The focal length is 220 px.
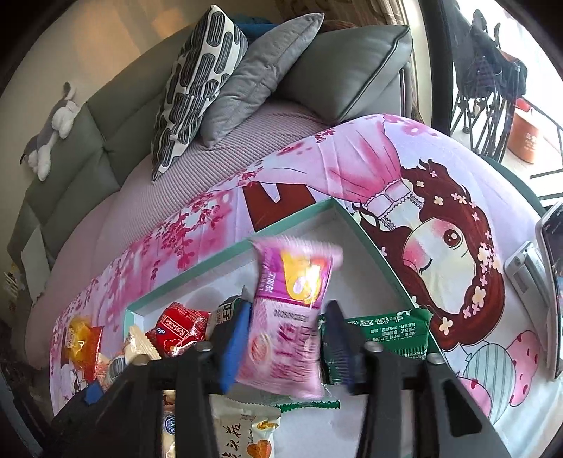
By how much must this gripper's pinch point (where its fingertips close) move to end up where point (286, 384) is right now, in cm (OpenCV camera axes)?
(0.0, 3.9, -2.6)

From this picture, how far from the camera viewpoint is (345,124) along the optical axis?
13.04 inches

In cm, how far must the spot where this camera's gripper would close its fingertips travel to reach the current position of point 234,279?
11.2

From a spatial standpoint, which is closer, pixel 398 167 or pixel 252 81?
pixel 398 167

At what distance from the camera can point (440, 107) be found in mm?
567

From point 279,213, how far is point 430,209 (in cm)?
17.4

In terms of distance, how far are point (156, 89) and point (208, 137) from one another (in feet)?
1.955

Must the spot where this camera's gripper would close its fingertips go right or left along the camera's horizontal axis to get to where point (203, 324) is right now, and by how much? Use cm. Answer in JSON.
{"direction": "left", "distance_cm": 7.7}

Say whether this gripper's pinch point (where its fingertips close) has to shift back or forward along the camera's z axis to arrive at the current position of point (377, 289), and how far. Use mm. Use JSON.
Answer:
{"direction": "forward", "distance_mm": 37}

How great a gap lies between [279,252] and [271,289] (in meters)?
0.020

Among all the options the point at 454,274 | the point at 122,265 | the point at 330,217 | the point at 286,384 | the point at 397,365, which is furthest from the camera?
the point at 122,265

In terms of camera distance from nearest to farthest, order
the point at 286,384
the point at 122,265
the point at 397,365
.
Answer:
the point at 397,365
the point at 286,384
the point at 122,265

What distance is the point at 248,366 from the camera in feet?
0.341

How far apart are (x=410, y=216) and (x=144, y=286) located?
0.365m

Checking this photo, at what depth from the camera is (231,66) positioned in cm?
32.2

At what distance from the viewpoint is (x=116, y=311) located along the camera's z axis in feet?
0.887

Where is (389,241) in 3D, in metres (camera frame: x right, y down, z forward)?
(0.100, -0.006, 0.192)

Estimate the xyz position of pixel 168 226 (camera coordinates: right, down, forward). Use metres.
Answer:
(-0.197, -0.037, 0.327)

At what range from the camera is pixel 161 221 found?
14.26 inches

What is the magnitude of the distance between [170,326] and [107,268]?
1.144ft

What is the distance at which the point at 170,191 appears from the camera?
1.297 feet

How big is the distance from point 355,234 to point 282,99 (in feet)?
1.447

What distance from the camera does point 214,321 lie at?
0.560 ft

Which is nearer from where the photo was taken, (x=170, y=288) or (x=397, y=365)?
(x=397, y=365)

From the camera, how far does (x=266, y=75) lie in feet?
1.161

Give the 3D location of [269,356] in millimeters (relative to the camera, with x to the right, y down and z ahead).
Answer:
(-9, 57, 105)

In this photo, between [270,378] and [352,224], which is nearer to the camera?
[270,378]
